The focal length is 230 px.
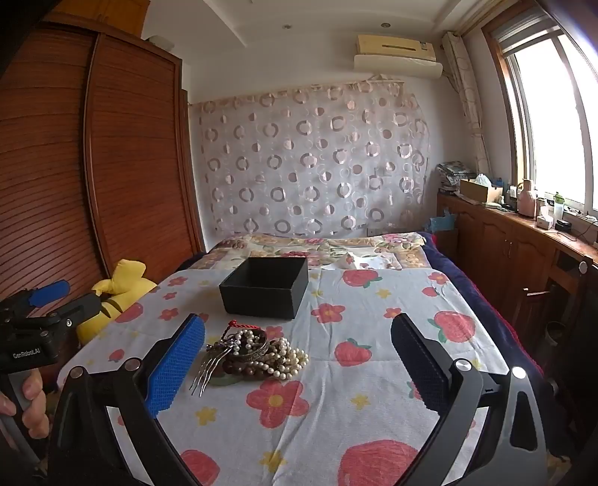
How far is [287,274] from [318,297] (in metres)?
0.082

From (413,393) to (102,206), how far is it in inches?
43.96

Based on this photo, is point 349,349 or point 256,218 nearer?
point 349,349

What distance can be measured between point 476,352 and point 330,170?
80.11 inches

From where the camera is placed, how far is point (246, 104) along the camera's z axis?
190.0cm

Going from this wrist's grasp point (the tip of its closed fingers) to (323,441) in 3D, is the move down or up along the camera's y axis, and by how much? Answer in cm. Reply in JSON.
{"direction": "down", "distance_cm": 14.4}

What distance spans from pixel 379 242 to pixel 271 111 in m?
1.591

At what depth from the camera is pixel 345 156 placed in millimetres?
1978

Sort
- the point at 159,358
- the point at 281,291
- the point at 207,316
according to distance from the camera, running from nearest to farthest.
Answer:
the point at 159,358 → the point at 281,291 → the point at 207,316

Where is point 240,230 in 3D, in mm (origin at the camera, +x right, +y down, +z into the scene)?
(-605, -231, 2372)

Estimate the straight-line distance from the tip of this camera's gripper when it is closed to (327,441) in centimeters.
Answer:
15.0

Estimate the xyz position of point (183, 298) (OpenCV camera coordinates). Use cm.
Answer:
(-24.3, 10.0, 44.1)

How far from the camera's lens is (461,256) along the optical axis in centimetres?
155.2

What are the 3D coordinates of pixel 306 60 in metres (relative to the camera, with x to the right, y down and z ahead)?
(0.081, -1.866, 1.673)

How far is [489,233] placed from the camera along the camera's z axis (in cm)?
116.9

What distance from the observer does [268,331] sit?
1.098 ft

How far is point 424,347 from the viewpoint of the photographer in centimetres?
7.4

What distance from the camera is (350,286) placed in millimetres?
440

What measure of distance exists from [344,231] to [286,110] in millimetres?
1324

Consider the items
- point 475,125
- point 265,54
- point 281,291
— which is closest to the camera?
point 281,291

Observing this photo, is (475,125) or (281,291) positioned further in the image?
(475,125)

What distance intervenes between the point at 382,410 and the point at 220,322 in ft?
0.934

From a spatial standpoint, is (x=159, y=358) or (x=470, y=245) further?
(x=470, y=245)

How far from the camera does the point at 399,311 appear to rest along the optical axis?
0.342 m

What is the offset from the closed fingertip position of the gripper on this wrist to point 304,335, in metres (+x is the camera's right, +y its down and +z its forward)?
(0.008, 0.085, 0.193)

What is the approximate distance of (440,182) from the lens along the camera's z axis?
1.903 metres

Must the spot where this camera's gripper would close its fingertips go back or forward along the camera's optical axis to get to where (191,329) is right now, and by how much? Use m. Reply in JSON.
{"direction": "back", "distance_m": 0.033}
